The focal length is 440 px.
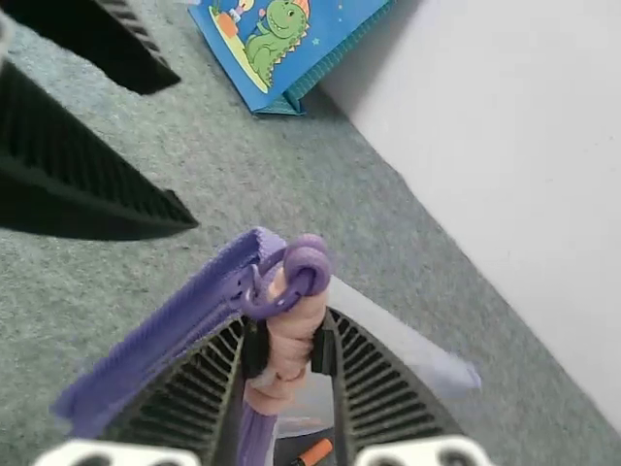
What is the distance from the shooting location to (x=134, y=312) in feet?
1.062

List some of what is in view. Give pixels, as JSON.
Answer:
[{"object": "translucent purple pouch", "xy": [170, 335]}]

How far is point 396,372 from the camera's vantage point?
0.098m

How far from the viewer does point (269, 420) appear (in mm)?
142

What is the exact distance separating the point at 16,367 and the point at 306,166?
334mm

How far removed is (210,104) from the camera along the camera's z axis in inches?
20.06

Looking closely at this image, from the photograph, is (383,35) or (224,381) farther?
(383,35)

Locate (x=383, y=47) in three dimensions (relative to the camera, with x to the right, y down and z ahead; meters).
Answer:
(0.079, -0.233, 0.547)

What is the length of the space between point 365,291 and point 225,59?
33.9 centimetres

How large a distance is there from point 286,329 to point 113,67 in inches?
3.40

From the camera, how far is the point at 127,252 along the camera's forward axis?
0.352 meters

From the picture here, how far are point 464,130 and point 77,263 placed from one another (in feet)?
1.338

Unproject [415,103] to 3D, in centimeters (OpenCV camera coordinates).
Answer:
(11.7, -15.9, 53.4)

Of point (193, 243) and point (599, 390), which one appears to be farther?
point (599, 390)

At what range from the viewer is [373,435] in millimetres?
81

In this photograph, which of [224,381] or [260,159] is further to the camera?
[260,159]

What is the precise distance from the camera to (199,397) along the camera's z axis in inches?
3.56

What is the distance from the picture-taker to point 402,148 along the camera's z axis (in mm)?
564
